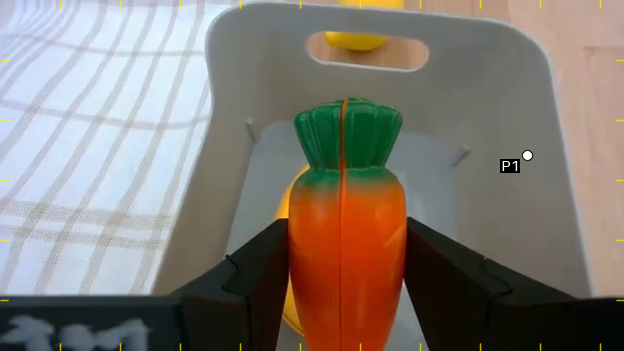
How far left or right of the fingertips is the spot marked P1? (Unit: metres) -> right: 0.077
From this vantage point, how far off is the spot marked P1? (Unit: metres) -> 0.127
